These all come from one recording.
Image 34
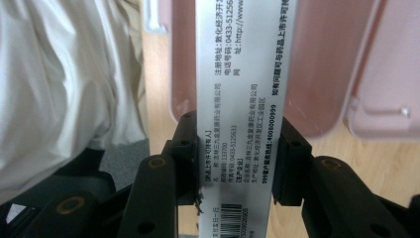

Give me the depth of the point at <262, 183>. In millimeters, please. 86 mm
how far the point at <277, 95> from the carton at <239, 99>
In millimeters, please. 13 mm
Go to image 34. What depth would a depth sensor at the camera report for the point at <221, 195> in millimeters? 88 mm
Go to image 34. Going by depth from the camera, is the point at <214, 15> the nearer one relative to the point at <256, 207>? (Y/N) Y
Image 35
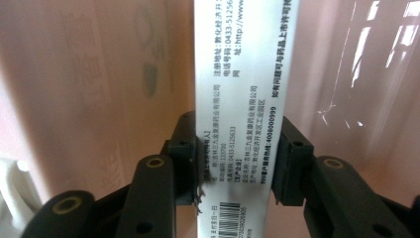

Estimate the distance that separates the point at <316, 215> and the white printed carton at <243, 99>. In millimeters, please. 44 mm
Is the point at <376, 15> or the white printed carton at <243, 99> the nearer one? The white printed carton at <243, 99>
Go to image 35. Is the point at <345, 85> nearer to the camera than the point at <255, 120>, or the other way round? The point at <255, 120>
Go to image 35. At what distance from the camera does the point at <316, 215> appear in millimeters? 68 mm
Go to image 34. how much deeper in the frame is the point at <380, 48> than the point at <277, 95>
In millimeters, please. 183 mm
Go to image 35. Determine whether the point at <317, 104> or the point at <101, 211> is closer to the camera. The point at <101, 211>
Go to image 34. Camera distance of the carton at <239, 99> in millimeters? 75 mm
